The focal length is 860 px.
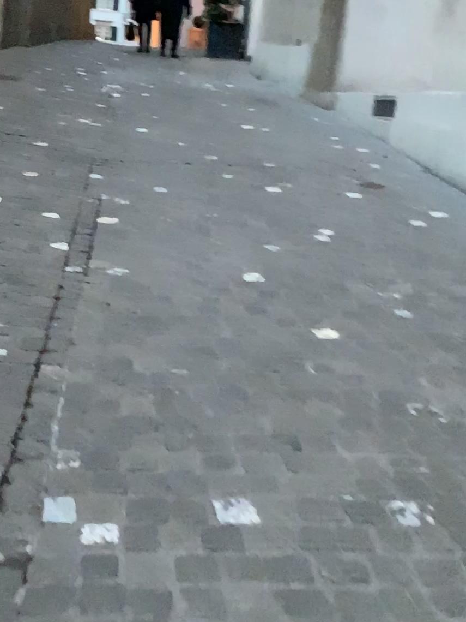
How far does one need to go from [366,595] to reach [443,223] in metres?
3.43

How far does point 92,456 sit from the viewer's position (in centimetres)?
235

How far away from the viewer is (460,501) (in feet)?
7.53

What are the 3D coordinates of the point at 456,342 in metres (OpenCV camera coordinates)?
(0.84, 0.12, 3.34)

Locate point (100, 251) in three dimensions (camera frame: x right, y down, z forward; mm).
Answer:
(-616, -274, 3996)

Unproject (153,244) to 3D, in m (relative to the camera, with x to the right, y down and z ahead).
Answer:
(-0.38, -0.33, 4.18)

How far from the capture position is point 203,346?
10.2 feet

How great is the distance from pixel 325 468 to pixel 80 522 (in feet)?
2.29

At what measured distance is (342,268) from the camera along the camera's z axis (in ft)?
13.4

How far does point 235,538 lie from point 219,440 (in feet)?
1.52

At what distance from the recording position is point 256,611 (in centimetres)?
182

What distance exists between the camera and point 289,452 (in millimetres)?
2447

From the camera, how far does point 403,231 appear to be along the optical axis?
4769 mm

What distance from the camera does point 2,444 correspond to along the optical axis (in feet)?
7.70

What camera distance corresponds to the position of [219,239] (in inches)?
171
